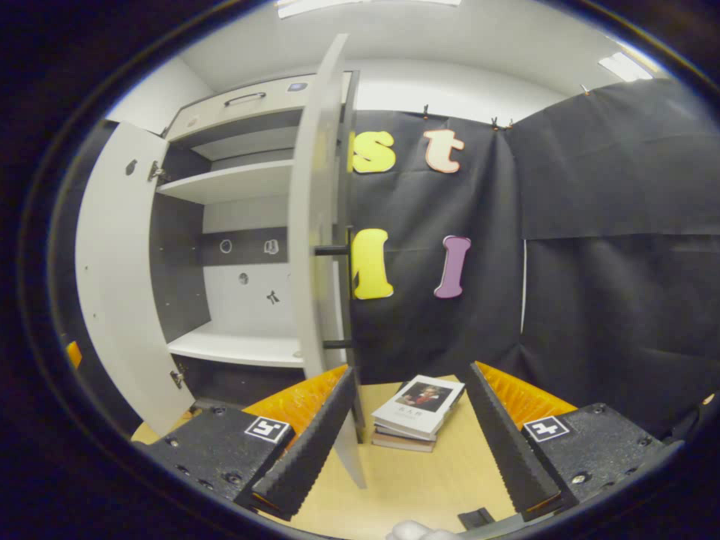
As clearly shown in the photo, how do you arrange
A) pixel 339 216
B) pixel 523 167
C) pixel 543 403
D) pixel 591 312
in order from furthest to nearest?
pixel 523 167
pixel 591 312
pixel 339 216
pixel 543 403

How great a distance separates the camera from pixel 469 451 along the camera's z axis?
0.423 m

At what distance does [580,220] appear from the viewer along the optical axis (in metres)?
0.554

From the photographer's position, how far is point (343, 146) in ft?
1.319

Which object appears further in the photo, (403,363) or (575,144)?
(403,363)

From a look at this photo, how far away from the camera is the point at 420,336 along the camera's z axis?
0.994 meters

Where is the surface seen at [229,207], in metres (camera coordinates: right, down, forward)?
(-0.441, -0.230, 0.689)

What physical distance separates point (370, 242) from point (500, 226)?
22.68 inches

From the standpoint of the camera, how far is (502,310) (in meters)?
0.933

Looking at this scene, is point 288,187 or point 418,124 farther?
point 418,124

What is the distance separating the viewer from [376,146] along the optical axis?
94.4 centimetres

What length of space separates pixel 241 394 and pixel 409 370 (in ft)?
2.463

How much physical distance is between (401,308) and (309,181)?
34.57 inches

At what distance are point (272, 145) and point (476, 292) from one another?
3.344 feet

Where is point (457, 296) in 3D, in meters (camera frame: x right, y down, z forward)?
(0.419, 0.131, 0.970)

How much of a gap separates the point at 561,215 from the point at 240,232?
113.9 centimetres

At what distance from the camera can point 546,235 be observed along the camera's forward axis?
0.738 meters

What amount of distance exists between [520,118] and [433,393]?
1.550 m

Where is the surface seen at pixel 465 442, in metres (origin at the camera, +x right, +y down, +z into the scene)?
(0.265, 0.561, 0.463)

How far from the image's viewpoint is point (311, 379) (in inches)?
5.03

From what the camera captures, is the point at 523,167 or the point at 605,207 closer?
the point at 605,207

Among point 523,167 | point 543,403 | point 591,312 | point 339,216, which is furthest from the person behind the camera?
point 523,167

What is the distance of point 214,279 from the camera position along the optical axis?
709 millimetres
